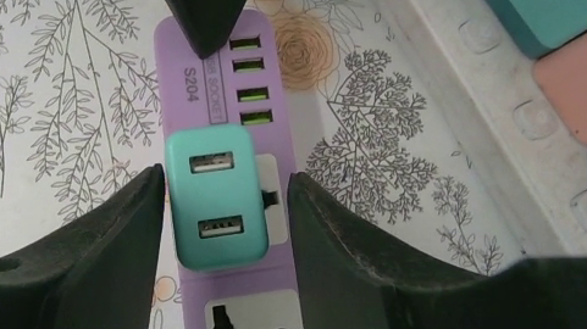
Would the teal USB charger plug at pixel (x=219, y=216) need a longer hook than the white power strip at pixel (x=541, y=177) to pull it in to the camera?
no

To crop the white power strip at pixel (x=541, y=177) out of the photo while keeping the purple power strip at pixel (x=199, y=88), which edge should you trim from: top or bottom?
bottom

Which way would you flick the white power strip at pixel (x=541, y=177), right or left from the camera's view, to widen its gap to the purple power strip at pixel (x=199, y=88)?
right

Someone behind the camera has a finger on the pink plug at pixel (x=576, y=76). Should I tell them to slide it right or left to reach the purple power strip at pixel (x=199, y=88)?
left

Poking the pink plug at pixel (x=576, y=76) so it moves away from the image's vertical centre line: left or right side?
left

Between the teal USB charger plug at pixel (x=219, y=216) and the white power strip at pixel (x=541, y=177), which has the smaller pixel column number, counting from the image's left edge: the teal USB charger plug at pixel (x=219, y=216) or the white power strip at pixel (x=541, y=177)?
the teal USB charger plug

